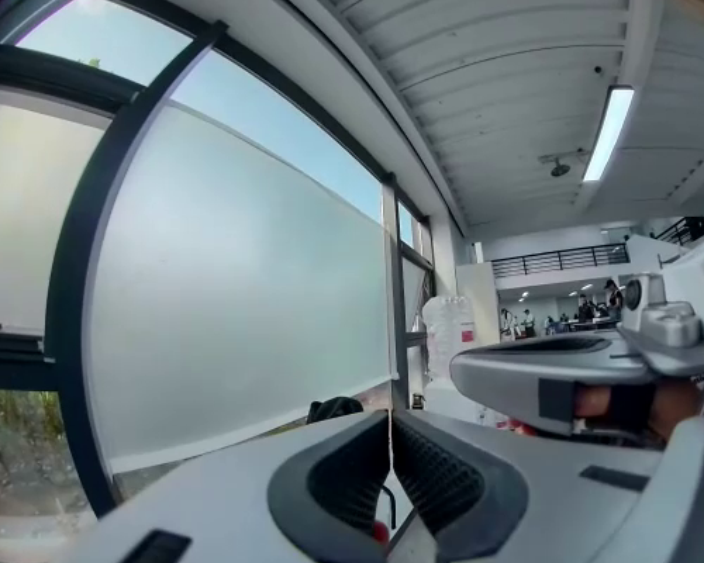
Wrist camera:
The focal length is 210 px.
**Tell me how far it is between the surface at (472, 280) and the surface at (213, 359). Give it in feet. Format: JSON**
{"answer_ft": 7.8}

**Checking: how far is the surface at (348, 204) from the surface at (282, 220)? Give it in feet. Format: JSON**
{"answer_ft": 1.9}

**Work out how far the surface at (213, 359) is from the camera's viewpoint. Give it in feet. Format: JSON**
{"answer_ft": 2.1}

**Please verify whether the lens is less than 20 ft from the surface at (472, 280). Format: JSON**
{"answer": true}

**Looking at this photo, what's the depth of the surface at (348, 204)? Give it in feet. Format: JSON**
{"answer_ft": 4.6}

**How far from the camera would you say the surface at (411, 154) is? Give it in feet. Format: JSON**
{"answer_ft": 5.4}

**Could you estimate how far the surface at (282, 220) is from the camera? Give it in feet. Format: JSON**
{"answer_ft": 3.2}

